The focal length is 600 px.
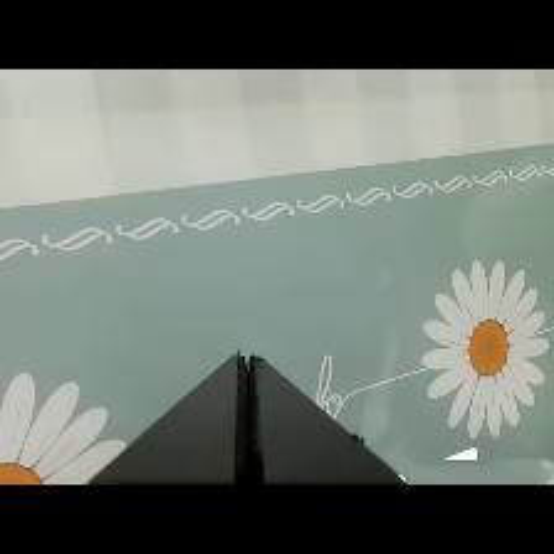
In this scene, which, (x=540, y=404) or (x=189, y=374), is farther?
(x=540, y=404)

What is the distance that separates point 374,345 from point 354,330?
1.8 cm

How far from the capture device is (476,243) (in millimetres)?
399

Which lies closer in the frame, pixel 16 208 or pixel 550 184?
pixel 16 208

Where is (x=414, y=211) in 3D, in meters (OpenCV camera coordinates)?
(0.098, -0.047, 0.375)

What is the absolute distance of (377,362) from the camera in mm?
362

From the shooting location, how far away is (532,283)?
424mm

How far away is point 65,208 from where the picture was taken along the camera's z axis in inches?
10.98

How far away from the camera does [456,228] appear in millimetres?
391

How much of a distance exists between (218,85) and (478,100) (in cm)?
18.9

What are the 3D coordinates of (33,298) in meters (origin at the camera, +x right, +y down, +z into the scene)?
(-0.103, 0.005, 0.273)

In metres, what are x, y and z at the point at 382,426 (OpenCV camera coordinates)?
(0.076, 0.086, 0.364)

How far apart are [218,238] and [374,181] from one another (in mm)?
109

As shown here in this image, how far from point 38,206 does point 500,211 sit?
0.985 ft

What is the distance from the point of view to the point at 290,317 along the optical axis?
0.335m

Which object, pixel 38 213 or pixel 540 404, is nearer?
pixel 38 213

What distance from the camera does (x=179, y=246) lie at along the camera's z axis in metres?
0.305

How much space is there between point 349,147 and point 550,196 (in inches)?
6.90

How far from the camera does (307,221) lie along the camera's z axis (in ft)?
1.114

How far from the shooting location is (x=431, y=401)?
1.252ft

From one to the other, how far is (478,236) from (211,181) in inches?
7.67
